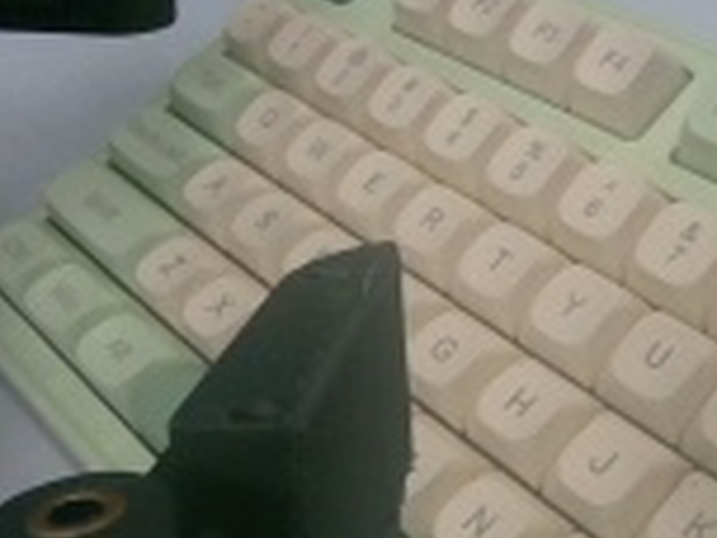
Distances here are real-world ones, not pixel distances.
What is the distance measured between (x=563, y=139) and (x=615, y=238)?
2.7cm

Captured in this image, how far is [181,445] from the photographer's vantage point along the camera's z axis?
0.080 meters

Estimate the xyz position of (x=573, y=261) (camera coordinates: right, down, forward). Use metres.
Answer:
(0.039, -0.001, 0.183)

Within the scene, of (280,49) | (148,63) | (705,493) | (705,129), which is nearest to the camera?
(705,493)

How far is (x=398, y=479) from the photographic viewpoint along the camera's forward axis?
0.105m

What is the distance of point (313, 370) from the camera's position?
85 millimetres

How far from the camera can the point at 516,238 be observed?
0.610 ft

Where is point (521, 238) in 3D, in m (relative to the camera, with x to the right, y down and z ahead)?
(0.030, -0.006, 0.185)

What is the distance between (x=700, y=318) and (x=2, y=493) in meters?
0.159

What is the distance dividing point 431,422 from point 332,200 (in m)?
0.060

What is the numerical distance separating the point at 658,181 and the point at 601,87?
0.023 meters

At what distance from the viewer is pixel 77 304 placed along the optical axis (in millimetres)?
227

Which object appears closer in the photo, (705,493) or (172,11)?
(705,493)

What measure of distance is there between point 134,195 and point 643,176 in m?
0.114

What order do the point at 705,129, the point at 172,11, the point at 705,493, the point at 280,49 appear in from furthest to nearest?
1. the point at 280,49
2. the point at 172,11
3. the point at 705,129
4. the point at 705,493

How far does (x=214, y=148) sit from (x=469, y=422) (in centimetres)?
10.1

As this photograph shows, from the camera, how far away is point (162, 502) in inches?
3.09

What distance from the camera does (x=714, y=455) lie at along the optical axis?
0.147 m

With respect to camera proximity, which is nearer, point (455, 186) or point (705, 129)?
point (705, 129)

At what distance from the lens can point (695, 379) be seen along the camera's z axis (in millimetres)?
153

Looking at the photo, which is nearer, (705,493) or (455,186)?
(705,493)

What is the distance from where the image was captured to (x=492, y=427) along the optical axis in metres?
0.165

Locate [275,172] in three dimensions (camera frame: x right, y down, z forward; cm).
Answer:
(-1.6, -2.0, 23.2)
